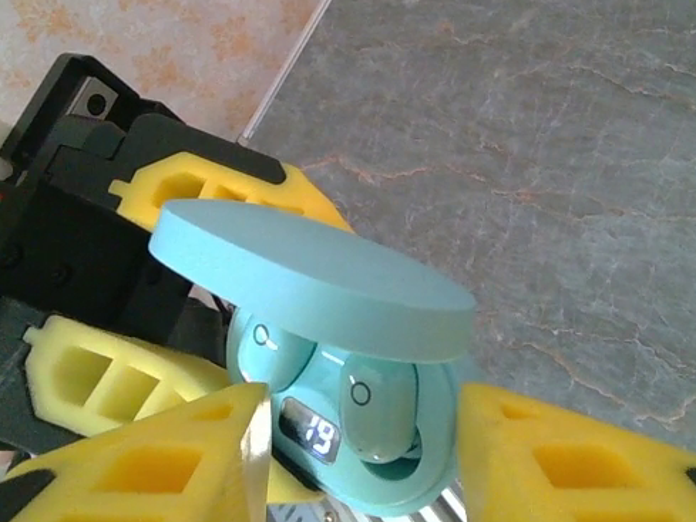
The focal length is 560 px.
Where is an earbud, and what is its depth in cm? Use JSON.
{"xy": [379, 390], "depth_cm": 9.7}
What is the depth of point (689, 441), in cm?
29.9
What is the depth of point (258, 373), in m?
0.112
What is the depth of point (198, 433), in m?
0.073
